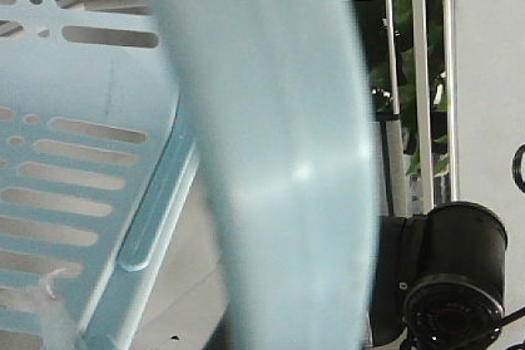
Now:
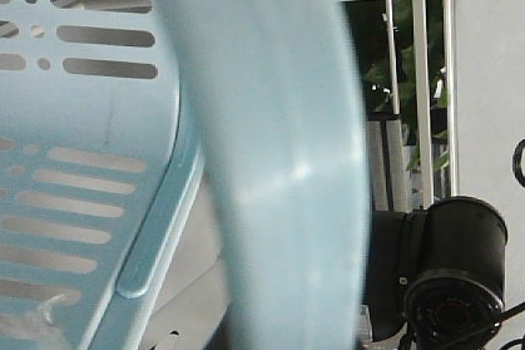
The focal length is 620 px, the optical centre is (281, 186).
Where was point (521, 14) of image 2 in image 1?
[521, 15]
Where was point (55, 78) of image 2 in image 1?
[55, 61]
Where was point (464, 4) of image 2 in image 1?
[464, 4]
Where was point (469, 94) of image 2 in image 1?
[468, 95]
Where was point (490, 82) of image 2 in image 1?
[490, 83]
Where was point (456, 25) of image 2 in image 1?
[456, 26]
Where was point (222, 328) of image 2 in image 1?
on the gripper
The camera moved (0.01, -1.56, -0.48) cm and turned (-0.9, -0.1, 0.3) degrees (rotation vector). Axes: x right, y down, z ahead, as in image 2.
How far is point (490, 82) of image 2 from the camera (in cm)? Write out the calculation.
In image 1: (490, 83)
Lens distortion: small
Corrected for the turn = (490, 83) rotated by (0.9, 0.1, -0.3) degrees = (491, 72)
Shift in y = 72 - 82 = -10 px
Pixels from centre = 72 - 186 = -114 px
Depth = (focal length × move down - pixels from centre × move ahead) / shift = (620 × (-1.56) - (-114) × (-0.48)) / (-10) = (-967.2 - 54.72) / (-10) = -1021.92 / (-10) = 102.2 cm
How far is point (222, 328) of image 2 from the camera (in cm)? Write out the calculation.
In image 1: it moves with the camera, so can't triangulate
Depth ≈ 8.8 cm
